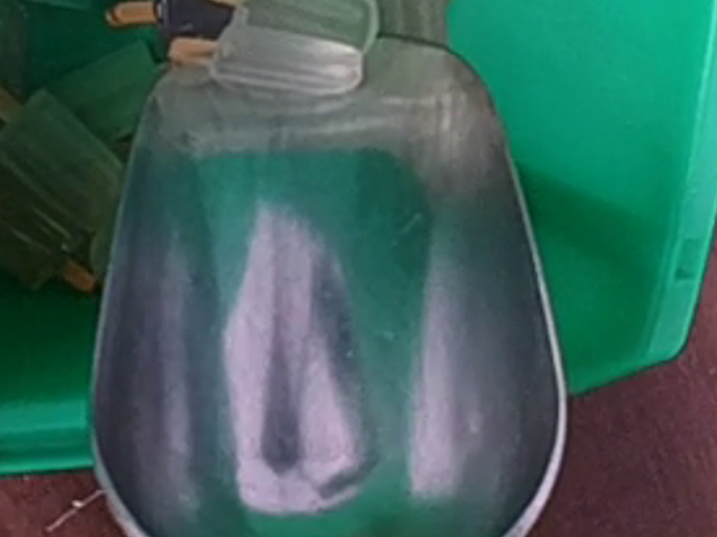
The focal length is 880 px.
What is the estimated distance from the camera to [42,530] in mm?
164

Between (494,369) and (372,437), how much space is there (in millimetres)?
18

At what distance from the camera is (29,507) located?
16.3 centimetres

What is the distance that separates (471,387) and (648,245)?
42 millimetres

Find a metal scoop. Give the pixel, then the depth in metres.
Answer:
(318, 330), 0.117 metres

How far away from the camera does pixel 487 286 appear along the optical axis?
0.396 ft

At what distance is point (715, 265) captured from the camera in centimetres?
25.2

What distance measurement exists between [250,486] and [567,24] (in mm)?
94

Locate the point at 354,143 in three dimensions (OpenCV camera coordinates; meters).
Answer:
(-0.001, -0.019, 0.134)

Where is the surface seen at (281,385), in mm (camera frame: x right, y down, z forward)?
(-10, 15, 112)

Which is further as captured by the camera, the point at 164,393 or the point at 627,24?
the point at 627,24

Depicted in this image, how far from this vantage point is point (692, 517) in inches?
9.52

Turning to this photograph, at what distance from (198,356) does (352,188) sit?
3.5cm

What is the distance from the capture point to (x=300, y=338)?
0.380 ft

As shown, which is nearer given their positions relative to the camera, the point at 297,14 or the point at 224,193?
the point at 224,193

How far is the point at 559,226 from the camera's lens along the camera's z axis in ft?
0.491

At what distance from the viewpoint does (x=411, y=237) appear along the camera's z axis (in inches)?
4.96

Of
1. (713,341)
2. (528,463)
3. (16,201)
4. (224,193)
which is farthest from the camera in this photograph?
(713,341)
